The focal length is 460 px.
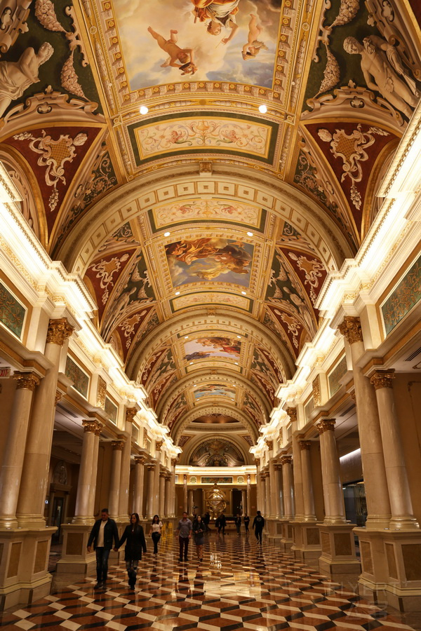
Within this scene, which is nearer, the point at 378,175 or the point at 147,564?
the point at 378,175

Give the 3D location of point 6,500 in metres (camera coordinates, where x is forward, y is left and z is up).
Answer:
(8.24, 3.63, -3.29)

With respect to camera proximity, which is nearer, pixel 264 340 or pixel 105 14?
pixel 105 14

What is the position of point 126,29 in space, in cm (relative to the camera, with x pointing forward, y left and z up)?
(865, 157, 535)

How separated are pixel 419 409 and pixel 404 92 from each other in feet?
18.5

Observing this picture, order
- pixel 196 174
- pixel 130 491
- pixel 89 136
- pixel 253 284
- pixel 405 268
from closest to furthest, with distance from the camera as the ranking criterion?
1. pixel 405 268
2. pixel 89 136
3. pixel 196 174
4. pixel 253 284
5. pixel 130 491

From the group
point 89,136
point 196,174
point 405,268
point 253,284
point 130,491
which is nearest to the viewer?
point 405,268

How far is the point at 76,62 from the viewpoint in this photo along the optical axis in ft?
28.2

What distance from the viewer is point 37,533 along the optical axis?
841 cm

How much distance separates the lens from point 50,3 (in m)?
7.46

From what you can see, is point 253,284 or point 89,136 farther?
point 253,284

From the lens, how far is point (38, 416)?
30.6 feet

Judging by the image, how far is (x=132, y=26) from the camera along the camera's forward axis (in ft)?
28.3

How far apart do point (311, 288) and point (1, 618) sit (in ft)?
37.5

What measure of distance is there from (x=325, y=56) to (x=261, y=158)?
3666mm

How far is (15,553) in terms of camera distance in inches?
312

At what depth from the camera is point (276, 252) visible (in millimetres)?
15086

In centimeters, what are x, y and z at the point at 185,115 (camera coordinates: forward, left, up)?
(1092, 59, 472)

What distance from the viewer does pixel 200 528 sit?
15.1 meters

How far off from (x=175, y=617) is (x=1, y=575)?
300 cm

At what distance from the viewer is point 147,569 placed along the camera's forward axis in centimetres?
1223

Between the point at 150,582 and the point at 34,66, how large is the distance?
10292mm

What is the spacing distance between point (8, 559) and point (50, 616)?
1.39 meters
